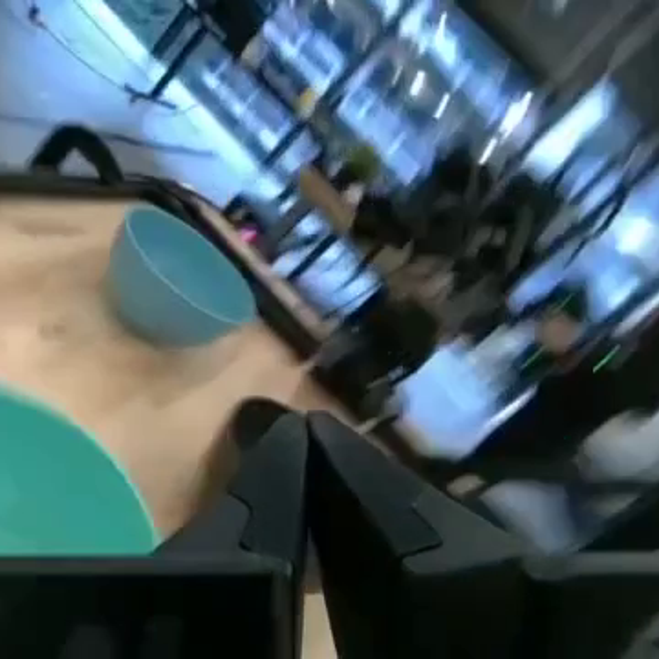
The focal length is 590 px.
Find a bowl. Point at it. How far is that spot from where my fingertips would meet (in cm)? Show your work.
Where the fingertips would meet: pixel (302, 439), depth ≈ 11.0 cm
Bowl: pixel (158, 302), depth ≈ 49.4 cm
Forward = object depth - fingertip depth = 49.4 - 11.0 = 38.4 cm
Right of the fingertips ≈ -8.4 cm
Down from the fingertips ≈ -4.6 cm
Total distance = √(forward² + right² + down²) = √(38.4² + (-8.4)² + (-4.6)²) = 39.6 cm
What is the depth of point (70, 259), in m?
0.558
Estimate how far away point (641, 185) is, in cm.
363.1
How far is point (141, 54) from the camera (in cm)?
455.8
